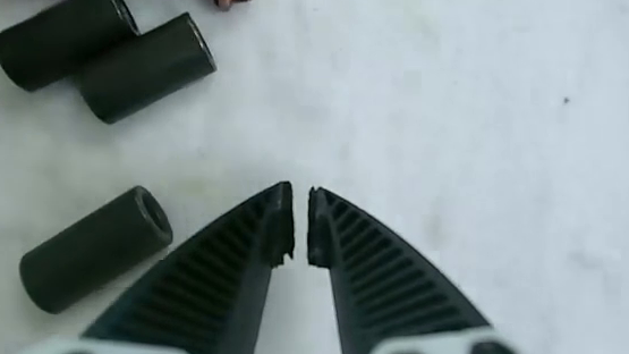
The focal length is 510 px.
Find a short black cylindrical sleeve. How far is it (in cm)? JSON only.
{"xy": [95, 249], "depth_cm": 13.1}
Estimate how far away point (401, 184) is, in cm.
14.9
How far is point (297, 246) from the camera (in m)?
0.145
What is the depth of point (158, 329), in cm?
8.2
